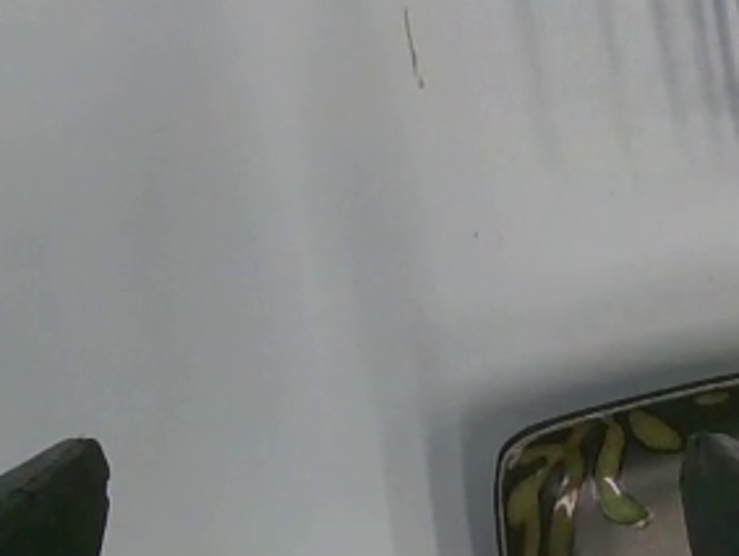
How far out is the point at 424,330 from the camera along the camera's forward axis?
0.309 metres

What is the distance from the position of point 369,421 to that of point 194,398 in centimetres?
5.3

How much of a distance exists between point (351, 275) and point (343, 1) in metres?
0.083

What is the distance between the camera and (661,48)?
1.045 ft

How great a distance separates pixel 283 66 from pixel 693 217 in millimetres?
134

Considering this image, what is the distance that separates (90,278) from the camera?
305mm

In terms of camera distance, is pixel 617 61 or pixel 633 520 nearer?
pixel 633 520

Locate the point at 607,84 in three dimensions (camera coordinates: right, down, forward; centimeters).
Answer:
(7.4, -5.9, 31.7)

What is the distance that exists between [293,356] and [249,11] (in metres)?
0.104

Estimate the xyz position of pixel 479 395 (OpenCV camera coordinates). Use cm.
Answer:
(3.3, 3.6, 30.9)

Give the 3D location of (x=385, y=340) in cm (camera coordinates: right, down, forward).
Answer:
(0.5, 1.9, 30.8)

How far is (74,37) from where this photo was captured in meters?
0.309

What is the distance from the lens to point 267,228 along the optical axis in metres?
0.308

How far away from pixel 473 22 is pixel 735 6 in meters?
0.083

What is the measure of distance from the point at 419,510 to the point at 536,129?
12.2 cm

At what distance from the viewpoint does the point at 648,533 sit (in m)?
0.297

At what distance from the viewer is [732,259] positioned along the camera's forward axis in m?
0.316

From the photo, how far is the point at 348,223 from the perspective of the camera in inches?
12.20

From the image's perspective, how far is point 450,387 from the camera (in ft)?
1.012
